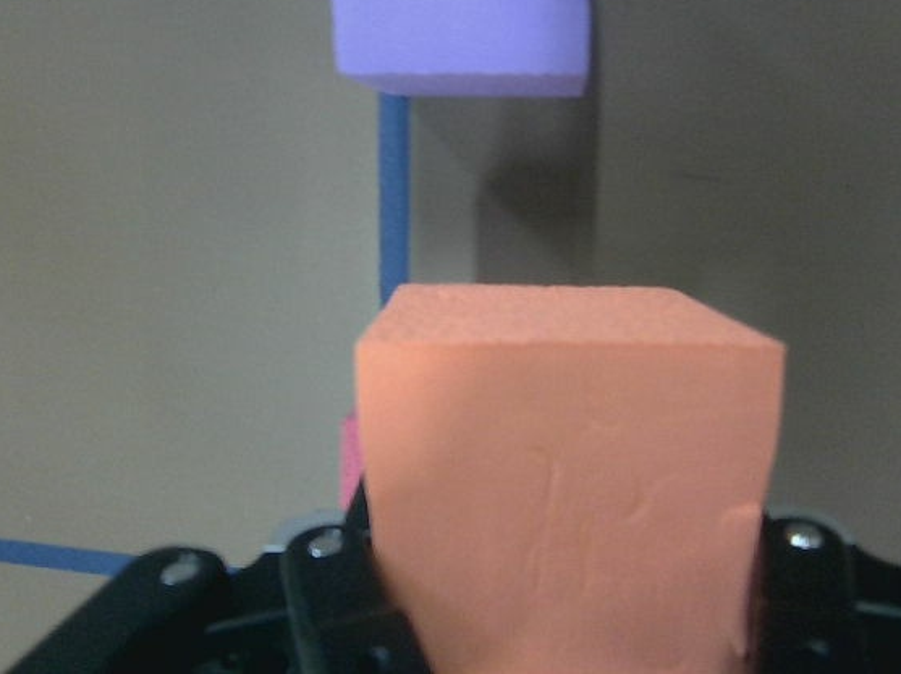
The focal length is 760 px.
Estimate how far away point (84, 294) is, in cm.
25.3
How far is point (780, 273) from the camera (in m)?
0.23
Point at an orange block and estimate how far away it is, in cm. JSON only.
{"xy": [566, 440], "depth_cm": 10.7}
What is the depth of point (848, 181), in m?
0.22
